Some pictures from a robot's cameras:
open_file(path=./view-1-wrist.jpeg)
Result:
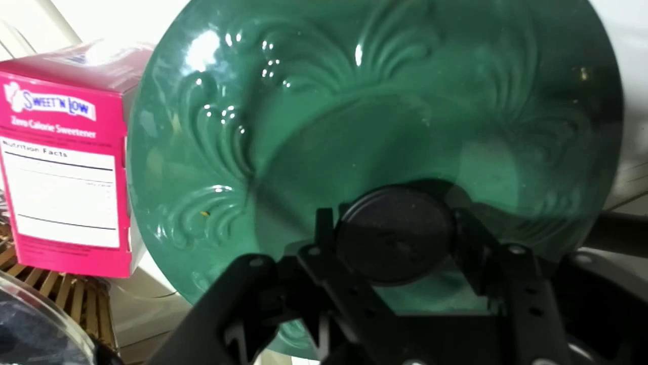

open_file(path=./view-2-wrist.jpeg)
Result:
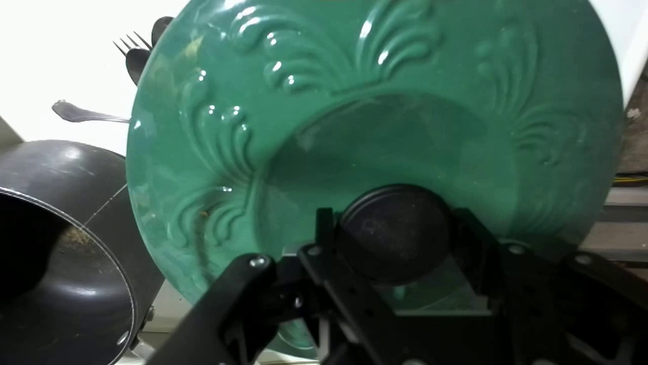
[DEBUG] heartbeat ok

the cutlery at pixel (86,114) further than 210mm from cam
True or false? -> true
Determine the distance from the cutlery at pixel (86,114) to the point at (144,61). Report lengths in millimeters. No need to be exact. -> ~78mm
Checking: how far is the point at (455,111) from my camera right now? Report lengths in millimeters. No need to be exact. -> ~136mm
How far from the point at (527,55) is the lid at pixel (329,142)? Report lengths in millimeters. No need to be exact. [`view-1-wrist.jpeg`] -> ~83mm
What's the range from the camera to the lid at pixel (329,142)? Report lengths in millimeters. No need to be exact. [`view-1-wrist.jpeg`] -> ~154mm
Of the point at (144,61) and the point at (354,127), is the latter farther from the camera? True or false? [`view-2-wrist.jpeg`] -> false
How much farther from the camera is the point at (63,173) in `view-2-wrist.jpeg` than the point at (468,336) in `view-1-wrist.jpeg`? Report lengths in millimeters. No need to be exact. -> 192mm
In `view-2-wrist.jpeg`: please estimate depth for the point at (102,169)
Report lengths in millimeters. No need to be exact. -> ~309mm
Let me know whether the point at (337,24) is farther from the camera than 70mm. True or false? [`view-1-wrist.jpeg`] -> true
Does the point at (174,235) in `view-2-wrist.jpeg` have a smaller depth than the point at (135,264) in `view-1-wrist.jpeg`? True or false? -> true
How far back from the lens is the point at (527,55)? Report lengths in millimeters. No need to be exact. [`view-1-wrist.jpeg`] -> ~142mm
